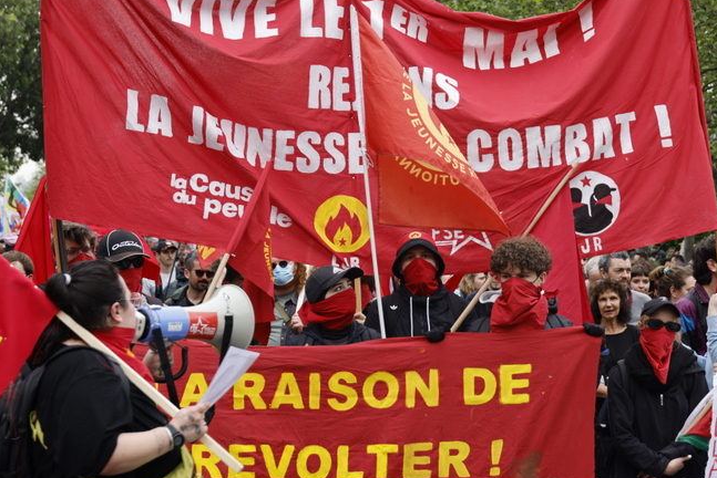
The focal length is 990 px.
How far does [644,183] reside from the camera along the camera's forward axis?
18.6 ft

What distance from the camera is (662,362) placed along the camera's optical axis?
4914 millimetres

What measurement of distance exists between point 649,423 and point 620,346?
1.08 m

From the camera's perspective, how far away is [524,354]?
15.8 ft

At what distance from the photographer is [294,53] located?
573cm

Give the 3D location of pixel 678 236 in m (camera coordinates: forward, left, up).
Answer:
(5.46, -1.77, 0.02)

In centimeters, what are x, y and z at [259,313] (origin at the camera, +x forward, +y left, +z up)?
(545, 54, -41)

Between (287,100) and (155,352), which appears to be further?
(287,100)

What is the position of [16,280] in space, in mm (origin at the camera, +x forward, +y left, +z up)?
(3127, 1075, -130)

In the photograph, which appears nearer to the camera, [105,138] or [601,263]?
[105,138]

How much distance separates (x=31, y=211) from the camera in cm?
631

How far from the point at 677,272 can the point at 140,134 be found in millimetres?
4286

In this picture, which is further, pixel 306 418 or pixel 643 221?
pixel 643 221

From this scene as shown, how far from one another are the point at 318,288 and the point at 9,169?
41.6 m

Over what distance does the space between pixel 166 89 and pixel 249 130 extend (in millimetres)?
510

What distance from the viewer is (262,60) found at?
5651 mm

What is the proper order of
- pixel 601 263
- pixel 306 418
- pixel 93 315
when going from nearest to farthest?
1. pixel 93 315
2. pixel 306 418
3. pixel 601 263

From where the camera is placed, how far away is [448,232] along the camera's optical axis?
5.97 meters

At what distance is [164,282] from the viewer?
421 inches

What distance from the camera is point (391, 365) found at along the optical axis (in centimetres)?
480

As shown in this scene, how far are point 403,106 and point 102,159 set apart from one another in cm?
164

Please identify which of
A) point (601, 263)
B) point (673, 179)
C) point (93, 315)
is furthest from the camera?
point (601, 263)

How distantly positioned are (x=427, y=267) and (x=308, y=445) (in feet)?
4.28
